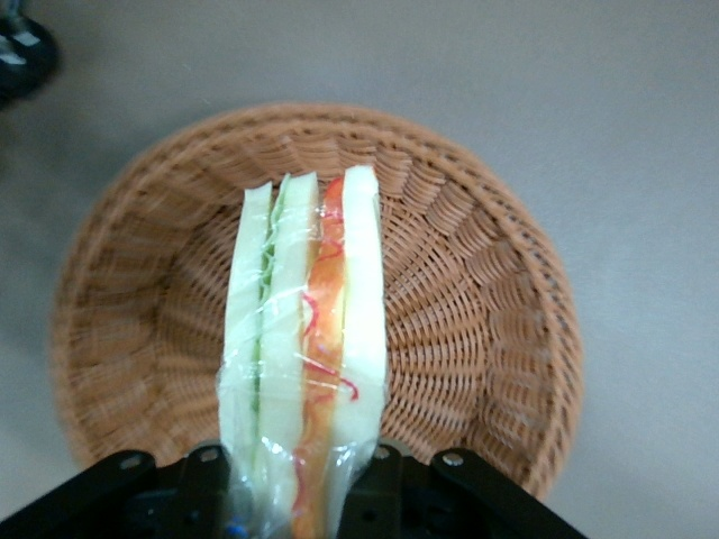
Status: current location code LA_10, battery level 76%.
Need to know how much deeper point column 254, row 89 is than point column 233, row 490.
Answer:
Just about 6.2in.
Which object lies further away from the lens, the sandwich @ column 303, row 359 or point column 671, row 277?
Answer:
Point column 671, row 277 is the more distant one.
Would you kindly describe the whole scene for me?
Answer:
A sandwich in clear plastic wrap is at the black gripper, above a round, brown woven basket. The basket rests on a plain grey surface, and part of a dark object shows in the top left corner.
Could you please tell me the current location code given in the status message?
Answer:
The current location code is LA_10.
Report the depth value at the woven reddish-brown basket @ column 472, row 326.
Answer:
About 10.5in.
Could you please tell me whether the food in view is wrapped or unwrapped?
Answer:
Wrapped in clear plastic
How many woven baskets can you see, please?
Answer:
One basket
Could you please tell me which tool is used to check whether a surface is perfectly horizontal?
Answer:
A spirit level
